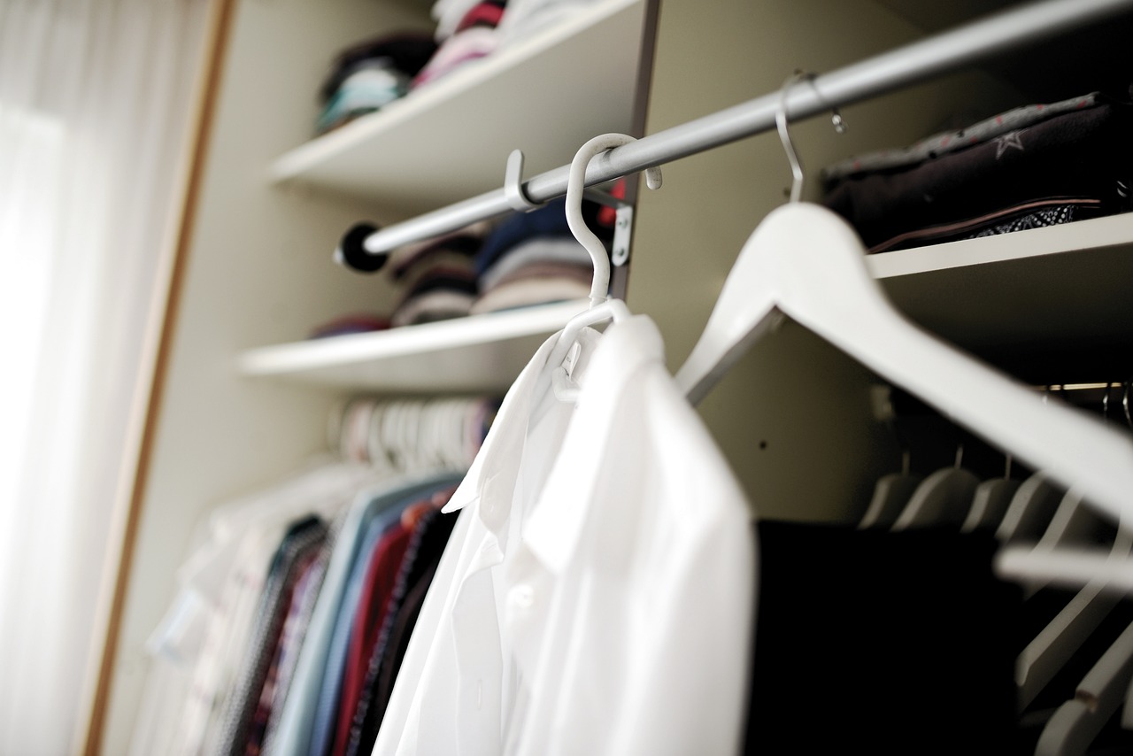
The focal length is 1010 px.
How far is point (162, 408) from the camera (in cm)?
173.4
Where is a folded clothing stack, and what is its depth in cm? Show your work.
Pixel: (536, 258)
Opposite edges: (472, 306), (606, 218)
Size in pixels = √((606 − 472)² + (306 − 218)²) = 160 px
Actual size ≈ 23.1 cm
Depth = focal length × actual size / size in pixels = 1010 × 23.1 / 160 = 145.8 cm
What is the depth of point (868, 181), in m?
1.143
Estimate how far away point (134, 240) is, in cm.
189.6
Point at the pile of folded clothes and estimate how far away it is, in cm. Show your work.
Pixel: (372, 76)
Opposite edges: (316, 124), (431, 35)
Size in pixels = √((431 − 316)² + (124 − 35)²) = 145 px
Actual size ≈ 24.9 cm
Depth = focal length × actual size / size in pixels = 1010 × 24.9 / 145 = 173.4 cm
